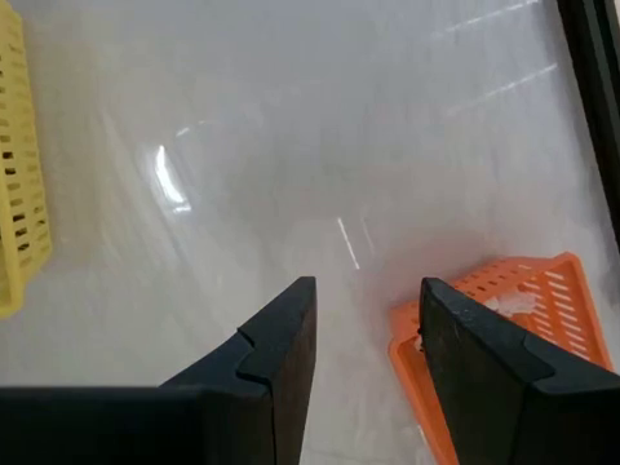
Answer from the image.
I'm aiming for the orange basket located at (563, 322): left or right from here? Right.
